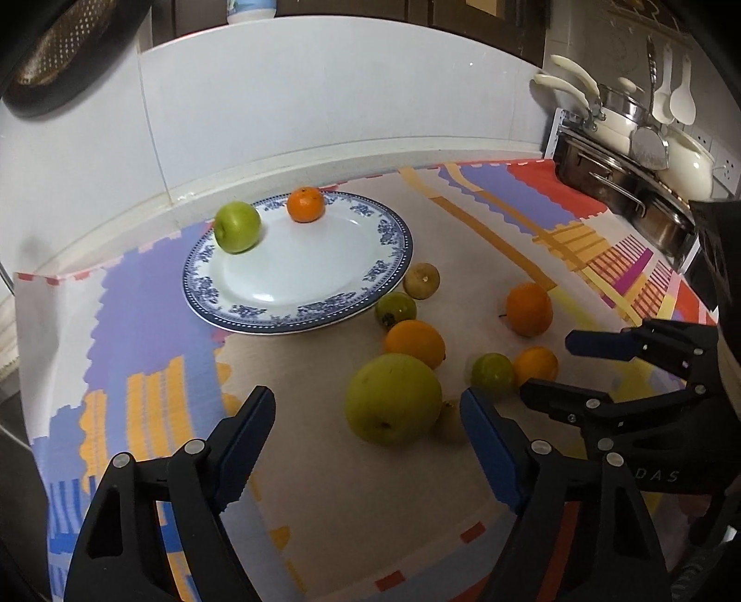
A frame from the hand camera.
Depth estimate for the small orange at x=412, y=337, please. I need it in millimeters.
164 millimeters.
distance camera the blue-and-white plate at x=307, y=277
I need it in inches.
That's 9.2 inches.
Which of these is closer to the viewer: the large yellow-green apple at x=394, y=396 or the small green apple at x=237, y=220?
The large yellow-green apple is the nearer one.
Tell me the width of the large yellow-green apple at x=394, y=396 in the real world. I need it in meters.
Probably around 0.046 meters.
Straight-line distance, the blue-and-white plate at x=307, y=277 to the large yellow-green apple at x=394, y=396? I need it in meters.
roughly 0.146 meters
